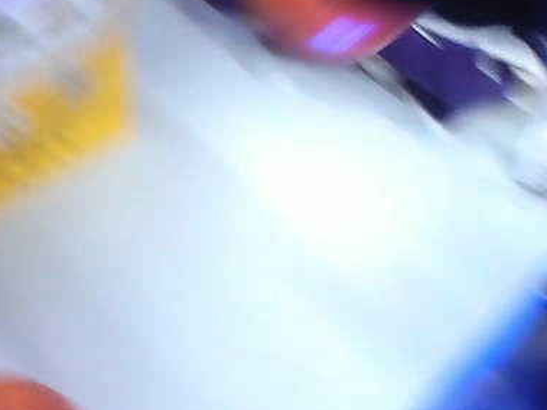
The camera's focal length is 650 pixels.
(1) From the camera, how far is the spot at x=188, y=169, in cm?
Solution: 43.4 cm
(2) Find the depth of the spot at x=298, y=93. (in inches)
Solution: 19.8 in
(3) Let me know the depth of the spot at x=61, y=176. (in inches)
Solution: 16.1 in
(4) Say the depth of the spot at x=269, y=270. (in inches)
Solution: 15.8 in
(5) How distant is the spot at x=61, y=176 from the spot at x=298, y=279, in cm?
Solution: 15.6 cm
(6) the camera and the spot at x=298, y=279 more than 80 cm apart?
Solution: No
